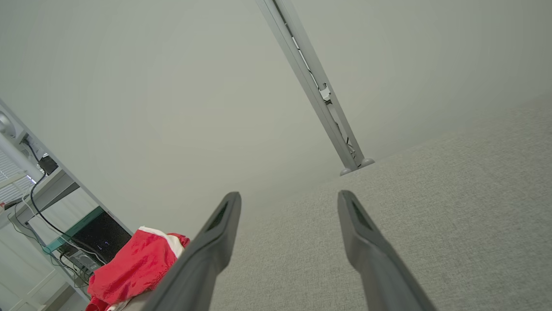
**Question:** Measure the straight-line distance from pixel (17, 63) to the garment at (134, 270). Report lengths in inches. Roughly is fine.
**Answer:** 33

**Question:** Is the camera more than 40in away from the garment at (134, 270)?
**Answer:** Nope

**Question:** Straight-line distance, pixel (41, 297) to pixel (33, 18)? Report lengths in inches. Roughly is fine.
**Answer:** 90

